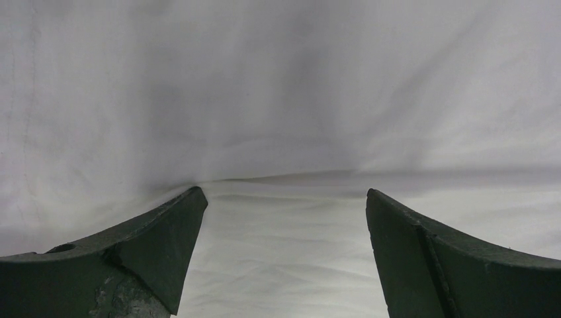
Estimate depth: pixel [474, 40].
It's 150 mm away.

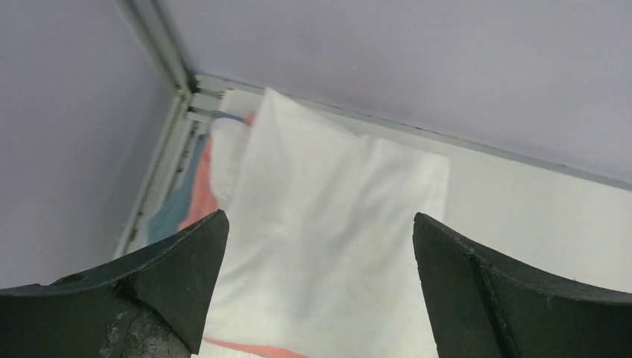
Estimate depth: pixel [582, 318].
It's 52 mm away.

